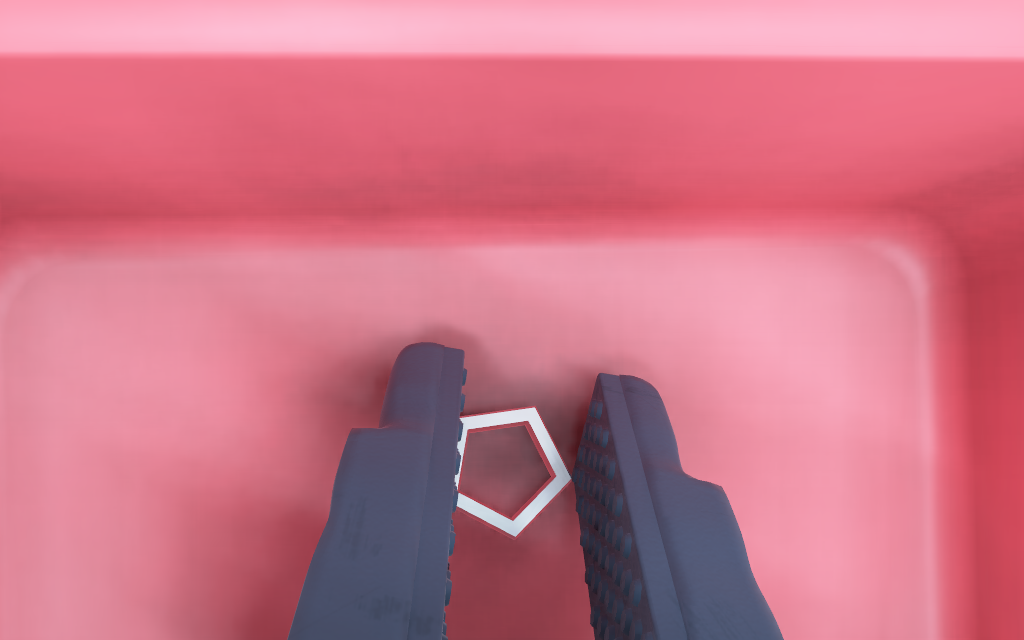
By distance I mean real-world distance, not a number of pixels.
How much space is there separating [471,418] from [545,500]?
18 millimetres

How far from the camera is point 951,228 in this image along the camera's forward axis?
16.1 cm

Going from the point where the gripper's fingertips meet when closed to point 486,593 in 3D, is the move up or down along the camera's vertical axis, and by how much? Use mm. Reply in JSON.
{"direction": "down", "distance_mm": 32}

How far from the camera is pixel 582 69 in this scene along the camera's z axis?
0.091 meters

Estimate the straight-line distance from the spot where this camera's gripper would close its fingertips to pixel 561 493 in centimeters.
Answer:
1.9

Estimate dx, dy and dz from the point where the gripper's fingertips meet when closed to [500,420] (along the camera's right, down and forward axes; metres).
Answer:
(-0.003, 0.002, 0.001)

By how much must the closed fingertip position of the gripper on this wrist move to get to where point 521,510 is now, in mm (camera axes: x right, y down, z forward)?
(0, 16, -1)

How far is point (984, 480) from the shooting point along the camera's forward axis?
0.522 ft

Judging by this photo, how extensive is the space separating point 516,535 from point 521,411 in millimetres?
20

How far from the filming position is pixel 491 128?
0.359 feet

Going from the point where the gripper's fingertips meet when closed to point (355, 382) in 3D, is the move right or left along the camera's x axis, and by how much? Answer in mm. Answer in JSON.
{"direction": "left", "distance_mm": 28}

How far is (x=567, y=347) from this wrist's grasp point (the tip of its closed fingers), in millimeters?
16

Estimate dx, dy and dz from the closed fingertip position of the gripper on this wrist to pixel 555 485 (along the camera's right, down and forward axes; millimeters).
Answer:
(6, 12, 0)

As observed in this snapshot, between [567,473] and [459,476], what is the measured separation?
1.8cm

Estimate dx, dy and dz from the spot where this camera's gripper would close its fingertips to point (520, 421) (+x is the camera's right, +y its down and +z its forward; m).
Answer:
(0.000, 0.002, 0.002)

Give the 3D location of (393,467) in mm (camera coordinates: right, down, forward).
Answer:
(-14, 18, 111)

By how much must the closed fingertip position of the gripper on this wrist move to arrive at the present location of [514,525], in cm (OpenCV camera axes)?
(-0.1, 1.8, -0.2)

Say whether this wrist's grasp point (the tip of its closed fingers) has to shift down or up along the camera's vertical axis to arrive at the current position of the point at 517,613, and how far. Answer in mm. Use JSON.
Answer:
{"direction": "down", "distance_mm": 36}

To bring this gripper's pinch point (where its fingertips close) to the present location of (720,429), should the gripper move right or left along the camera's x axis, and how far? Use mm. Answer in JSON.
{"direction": "right", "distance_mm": 36}

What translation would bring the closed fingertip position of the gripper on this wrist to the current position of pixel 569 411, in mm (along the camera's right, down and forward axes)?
(9, 1, 9)
